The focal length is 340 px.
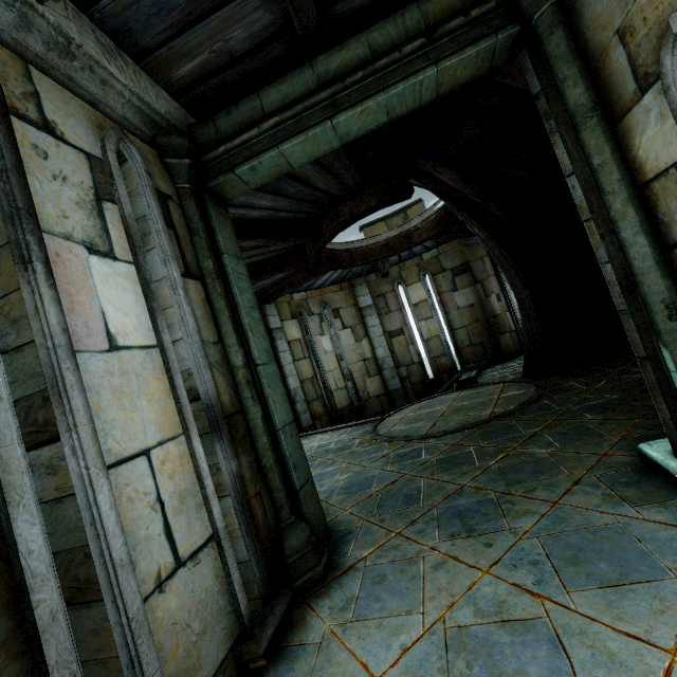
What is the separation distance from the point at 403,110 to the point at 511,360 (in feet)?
30.5

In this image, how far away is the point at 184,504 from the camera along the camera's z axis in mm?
1982

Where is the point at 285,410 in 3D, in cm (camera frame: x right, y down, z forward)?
(-52, 71, 332)

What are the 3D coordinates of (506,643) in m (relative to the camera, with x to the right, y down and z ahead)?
(0.85, 1.54, 1.71)

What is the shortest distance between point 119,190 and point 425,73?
8.28 ft

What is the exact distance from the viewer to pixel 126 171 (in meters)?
2.55

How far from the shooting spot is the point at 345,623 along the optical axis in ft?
7.18

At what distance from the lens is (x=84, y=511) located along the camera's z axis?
1.48 m

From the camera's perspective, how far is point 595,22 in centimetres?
214

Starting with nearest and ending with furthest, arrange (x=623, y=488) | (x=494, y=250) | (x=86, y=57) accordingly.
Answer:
(x=86, y=57)
(x=623, y=488)
(x=494, y=250)

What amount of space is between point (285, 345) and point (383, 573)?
25.5 feet

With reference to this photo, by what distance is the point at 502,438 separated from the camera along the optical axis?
4426mm

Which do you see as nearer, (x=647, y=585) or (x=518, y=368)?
(x=647, y=585)

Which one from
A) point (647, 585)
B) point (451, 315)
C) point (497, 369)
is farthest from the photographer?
point (451, 315)

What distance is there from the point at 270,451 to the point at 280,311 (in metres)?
7.76

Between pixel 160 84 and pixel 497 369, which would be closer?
pixel 160 84

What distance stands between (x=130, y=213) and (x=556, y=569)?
3.56m

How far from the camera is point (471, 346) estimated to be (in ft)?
35.5

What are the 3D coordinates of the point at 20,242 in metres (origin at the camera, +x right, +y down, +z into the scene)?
(-1.48, -0.44, 1.57)

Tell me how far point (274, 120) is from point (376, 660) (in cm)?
387

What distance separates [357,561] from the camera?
282cm

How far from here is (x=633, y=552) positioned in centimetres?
200

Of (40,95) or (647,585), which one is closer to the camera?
(647,585)
